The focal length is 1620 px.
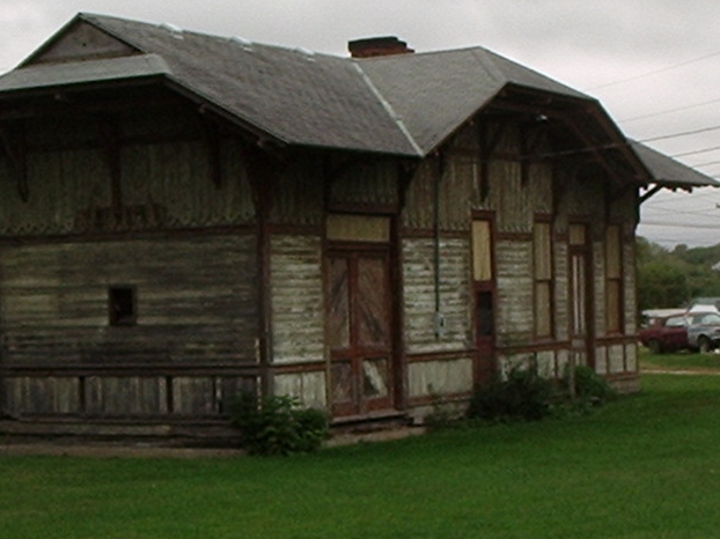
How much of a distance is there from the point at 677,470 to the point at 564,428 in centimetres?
636

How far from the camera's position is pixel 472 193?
2629 centimetres

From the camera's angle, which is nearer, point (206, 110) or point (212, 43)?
point (206, 110)

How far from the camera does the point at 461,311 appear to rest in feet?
84.8

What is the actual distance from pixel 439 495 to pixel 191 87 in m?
6.84

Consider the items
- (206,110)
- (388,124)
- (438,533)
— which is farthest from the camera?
(388,124)

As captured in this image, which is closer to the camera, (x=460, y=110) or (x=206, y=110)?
(x=206, y=110)

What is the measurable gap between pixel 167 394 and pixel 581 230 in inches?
429

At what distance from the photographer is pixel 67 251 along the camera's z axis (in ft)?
76.1

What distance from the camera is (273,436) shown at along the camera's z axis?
2139 centimetres

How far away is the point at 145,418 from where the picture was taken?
22.4m

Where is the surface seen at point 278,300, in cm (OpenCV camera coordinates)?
(-111, 42, 2195)

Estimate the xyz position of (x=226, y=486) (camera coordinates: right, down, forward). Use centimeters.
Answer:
(-148, 240, 1782)

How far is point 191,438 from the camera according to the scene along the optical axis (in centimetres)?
2207

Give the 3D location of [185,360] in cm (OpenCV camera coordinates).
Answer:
(-240, 125, 2222)

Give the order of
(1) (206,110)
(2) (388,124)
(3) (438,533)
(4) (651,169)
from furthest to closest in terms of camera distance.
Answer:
1. (4) (651,169)
2. (2) (388,124)
3. (1) (206,110)
4. (3) (438,533)

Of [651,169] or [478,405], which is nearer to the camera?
[478,405]

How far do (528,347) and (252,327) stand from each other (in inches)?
289

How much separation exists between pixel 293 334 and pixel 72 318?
334cm

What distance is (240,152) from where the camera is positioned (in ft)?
70.7

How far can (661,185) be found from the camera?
102 ft

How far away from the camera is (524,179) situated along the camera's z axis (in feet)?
91.2

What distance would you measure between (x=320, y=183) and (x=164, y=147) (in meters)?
2.23
